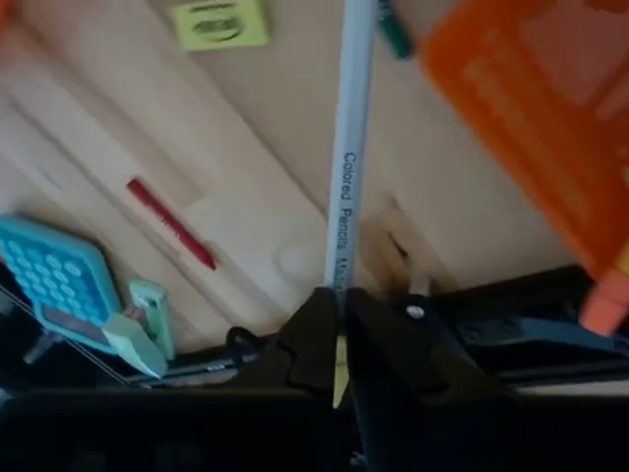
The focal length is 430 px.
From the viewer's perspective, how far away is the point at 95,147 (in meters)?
0.278

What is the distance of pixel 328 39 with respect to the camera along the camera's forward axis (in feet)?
0.611

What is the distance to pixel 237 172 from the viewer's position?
0.826 feet

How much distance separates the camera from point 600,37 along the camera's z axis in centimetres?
15.3

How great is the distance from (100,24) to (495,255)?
24.2 cm

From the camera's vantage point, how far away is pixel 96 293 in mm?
373

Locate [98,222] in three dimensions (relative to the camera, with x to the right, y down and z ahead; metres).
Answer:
(-0.170, -0.011, 0.331)

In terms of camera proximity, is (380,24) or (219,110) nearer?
(380,24)

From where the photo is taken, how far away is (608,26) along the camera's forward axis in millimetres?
151

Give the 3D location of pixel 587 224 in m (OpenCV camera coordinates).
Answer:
(0.097, -0.004, 0.151)

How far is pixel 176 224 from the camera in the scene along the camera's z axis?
30.0cm

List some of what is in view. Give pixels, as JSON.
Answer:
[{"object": "pale grey coloured pencil", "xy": [347, 156]}]

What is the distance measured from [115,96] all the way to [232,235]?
0.110 meters

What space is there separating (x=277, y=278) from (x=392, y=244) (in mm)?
95

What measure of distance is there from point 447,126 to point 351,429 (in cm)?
17.6

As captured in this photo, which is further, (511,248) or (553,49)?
(511,248)

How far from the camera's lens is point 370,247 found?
0.257m

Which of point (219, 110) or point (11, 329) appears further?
point (11, 329)
